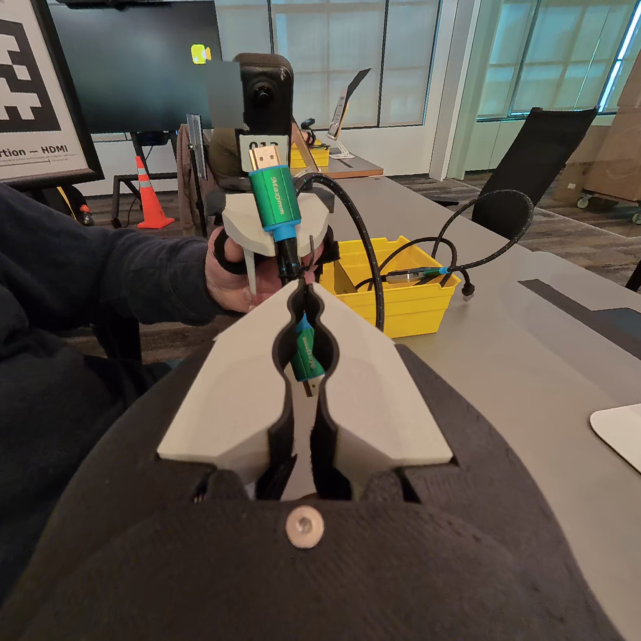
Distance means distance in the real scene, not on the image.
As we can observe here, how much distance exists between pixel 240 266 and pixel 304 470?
23.3 cm

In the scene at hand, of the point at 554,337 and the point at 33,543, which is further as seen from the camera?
the point at 554,337

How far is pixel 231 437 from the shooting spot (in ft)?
0.219

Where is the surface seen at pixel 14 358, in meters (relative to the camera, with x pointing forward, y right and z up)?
(0.253, -0.265, -0.033)

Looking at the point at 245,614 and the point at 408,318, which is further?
the point at 408,318

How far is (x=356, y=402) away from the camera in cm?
7.7

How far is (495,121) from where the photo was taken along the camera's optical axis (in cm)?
456.5

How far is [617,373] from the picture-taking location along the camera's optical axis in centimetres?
45.6

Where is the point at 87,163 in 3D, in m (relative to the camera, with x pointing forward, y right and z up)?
(0.600, -0.478, 0.321)

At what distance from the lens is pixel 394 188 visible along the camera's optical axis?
1.544 m

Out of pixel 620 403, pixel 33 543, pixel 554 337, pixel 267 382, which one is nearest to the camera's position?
pixel 267 382

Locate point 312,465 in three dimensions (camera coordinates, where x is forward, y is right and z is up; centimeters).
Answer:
(33.3, -0.9, -15.5)

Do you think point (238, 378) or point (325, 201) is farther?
point (325, 201)

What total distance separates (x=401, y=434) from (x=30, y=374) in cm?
31.7

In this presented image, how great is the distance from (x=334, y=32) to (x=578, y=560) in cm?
542.5

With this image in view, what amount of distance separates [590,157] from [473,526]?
4621 millimetres

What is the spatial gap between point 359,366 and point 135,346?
597 millimetres

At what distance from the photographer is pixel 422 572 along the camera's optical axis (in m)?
0.047

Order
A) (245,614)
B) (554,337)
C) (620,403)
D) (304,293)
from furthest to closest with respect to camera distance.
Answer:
1. (554,337)
2. (620,403)
3. (304,293)
4. (245,614)

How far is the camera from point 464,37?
4015 mm

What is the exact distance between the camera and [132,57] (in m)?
2.670

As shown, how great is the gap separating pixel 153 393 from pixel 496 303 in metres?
0.659

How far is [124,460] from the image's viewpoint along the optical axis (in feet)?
0.201
